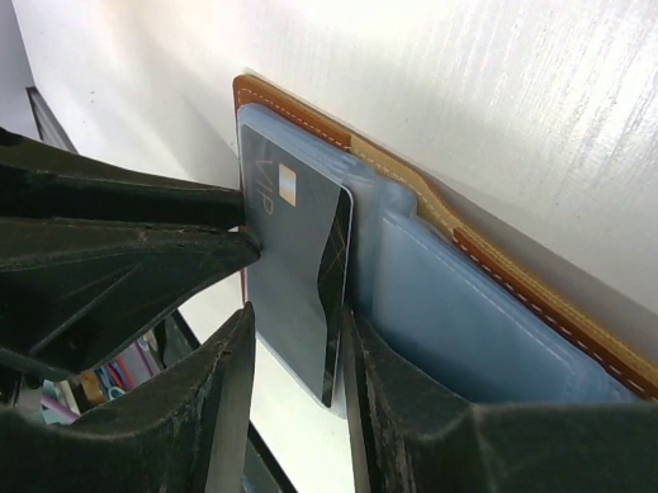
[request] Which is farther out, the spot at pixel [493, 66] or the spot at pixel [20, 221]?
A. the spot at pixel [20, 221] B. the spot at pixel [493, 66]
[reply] A
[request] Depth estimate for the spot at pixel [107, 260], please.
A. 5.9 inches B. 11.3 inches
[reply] A
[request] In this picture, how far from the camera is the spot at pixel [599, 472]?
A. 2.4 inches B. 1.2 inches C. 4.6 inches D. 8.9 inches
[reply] B
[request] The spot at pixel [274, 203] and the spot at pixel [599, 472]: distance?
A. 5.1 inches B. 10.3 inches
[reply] A
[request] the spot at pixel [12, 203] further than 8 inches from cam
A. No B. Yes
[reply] A
